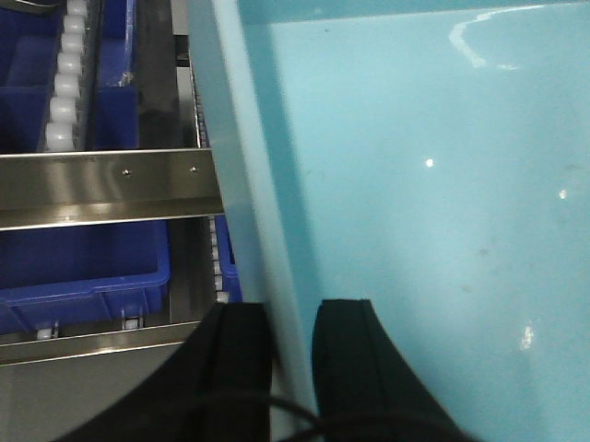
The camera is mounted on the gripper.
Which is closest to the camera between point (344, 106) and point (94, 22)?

Point (344, 106).

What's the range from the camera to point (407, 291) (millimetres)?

189 millimeters.

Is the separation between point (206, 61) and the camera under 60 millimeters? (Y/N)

N.

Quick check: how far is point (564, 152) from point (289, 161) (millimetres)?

138 millimeters.

